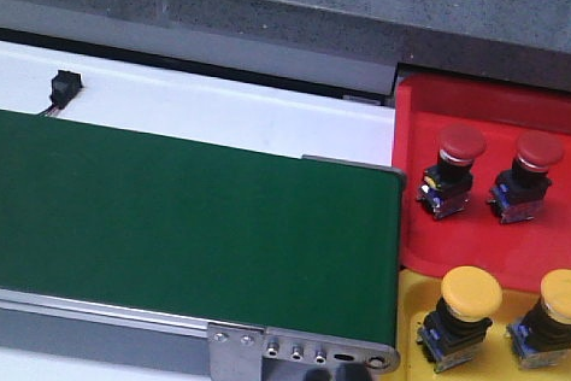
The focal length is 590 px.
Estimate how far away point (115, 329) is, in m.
0.408
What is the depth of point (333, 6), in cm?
52.8
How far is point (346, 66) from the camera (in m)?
0.584
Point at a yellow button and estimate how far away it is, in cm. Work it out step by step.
Location: (471, 289)
Edge pixels: (459, 267), (483, 317)
Apparent size = sqrt((483 - 459)^2 + (317 - 267)^2) = 55 px
True size: about 3.6 cm
Distance = focal length * true size / apparent size = 590 * 3.6 / 55 = 38.6 cm
